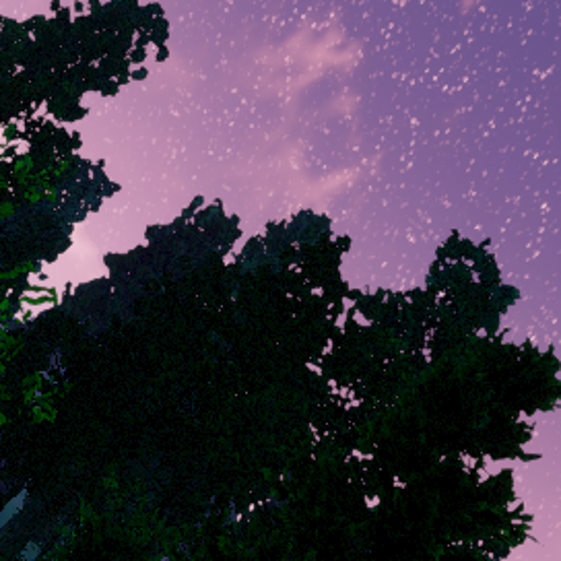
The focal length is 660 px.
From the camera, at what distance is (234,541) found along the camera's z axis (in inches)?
2440

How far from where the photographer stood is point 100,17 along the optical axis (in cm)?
7041

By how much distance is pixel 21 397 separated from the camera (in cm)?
5776

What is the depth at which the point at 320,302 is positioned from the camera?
58.6 meters

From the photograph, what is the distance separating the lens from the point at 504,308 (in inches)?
2657

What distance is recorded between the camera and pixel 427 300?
6296 centimetres

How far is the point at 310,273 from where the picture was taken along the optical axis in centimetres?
6009

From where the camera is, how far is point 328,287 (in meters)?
61.8

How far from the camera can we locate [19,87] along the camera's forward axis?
6030 centimetres
